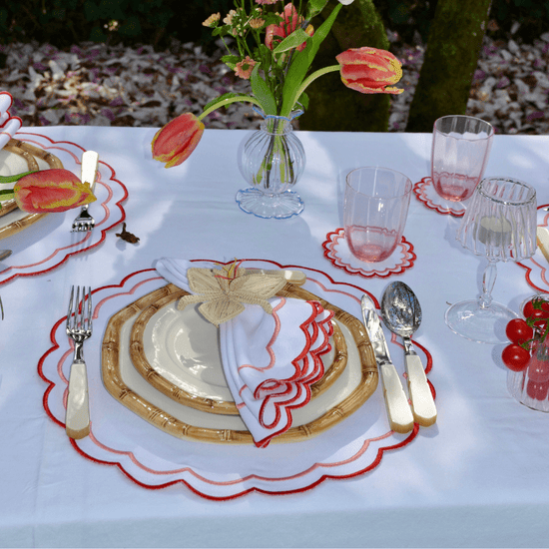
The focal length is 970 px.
### Check whether the scalloped cloth napkin at (258, 339) measures more than 10 inches from side to side.
no

### Estimate the actual length of the gold rimmed plate at (234, 424). No need to be exact.
11 inches

### Can you tell how far the fork at (79, 365) is from the camera? No need to be exact.
39 inches

### Give the 3D distance separating the spoon at (405, 327) and the gold rimmed plate at (234, 424). No need to be exact.
9 inches

